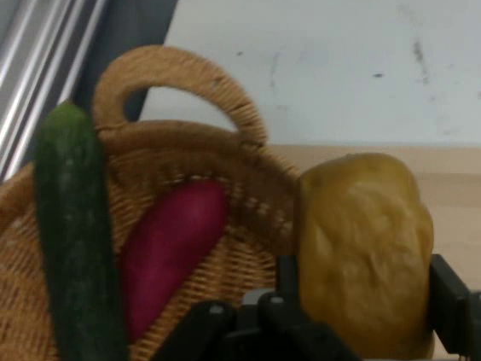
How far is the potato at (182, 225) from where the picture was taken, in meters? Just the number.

0.312

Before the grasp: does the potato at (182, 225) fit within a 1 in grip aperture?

No.

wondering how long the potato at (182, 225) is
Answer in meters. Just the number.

0.089

